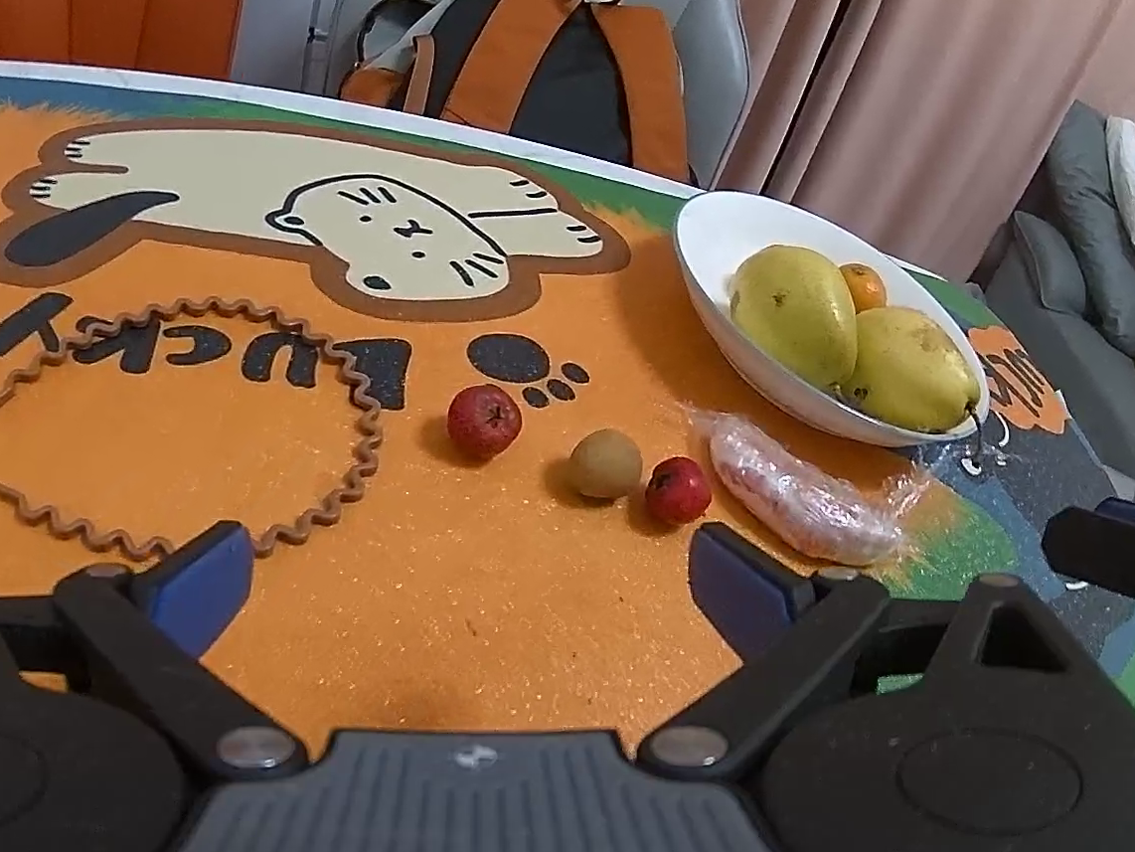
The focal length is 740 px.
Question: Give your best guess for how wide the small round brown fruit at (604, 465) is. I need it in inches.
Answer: roughly 1.1 inches

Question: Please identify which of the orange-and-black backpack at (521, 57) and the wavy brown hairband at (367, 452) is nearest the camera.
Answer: the wavy brown hairband

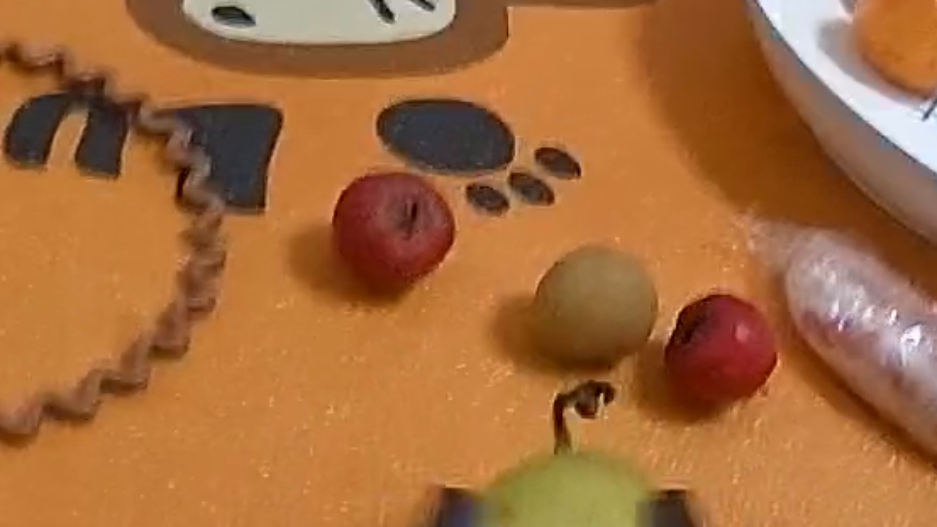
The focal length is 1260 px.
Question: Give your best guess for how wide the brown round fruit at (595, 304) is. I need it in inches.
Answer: roughly 1.1 inches

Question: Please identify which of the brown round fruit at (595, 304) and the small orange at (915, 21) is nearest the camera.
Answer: the brown round fruit

